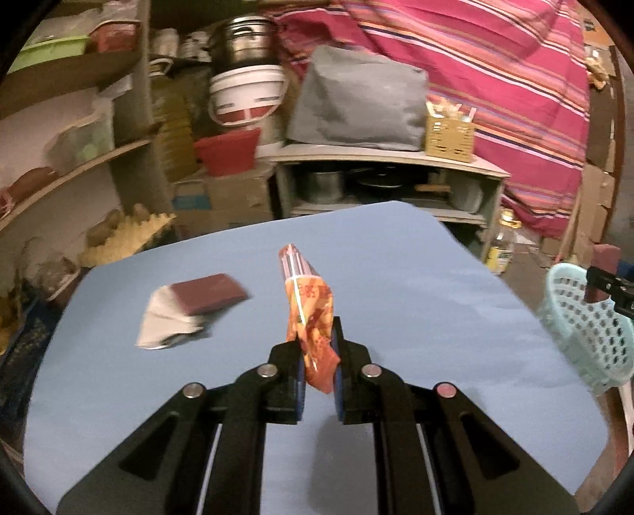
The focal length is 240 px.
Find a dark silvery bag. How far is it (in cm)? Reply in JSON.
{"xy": [357, 99], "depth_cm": 63.2}
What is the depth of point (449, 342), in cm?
21.0
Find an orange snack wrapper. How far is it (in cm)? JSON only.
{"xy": [309, 294], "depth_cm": 9.9}
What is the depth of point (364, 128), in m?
0.691
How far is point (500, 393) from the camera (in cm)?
15.2
